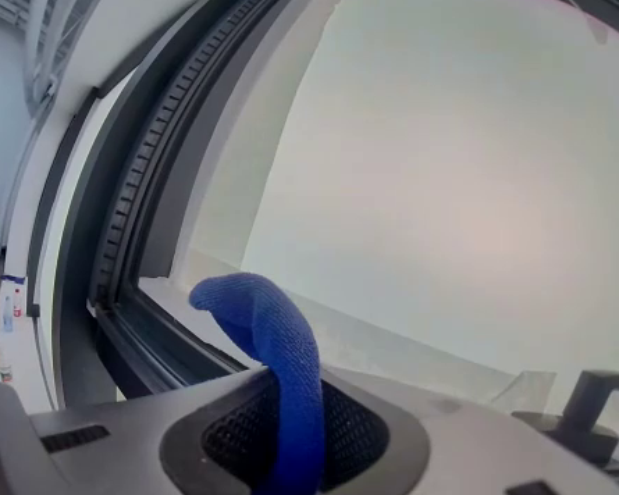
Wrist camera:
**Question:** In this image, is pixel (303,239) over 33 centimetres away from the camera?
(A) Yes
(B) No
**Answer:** B

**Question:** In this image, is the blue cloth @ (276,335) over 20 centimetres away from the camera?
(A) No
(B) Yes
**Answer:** A

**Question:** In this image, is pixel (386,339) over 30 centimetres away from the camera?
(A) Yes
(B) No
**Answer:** B

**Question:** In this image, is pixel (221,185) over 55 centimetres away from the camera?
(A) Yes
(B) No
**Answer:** B

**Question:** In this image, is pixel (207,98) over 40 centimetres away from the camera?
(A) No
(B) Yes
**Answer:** A

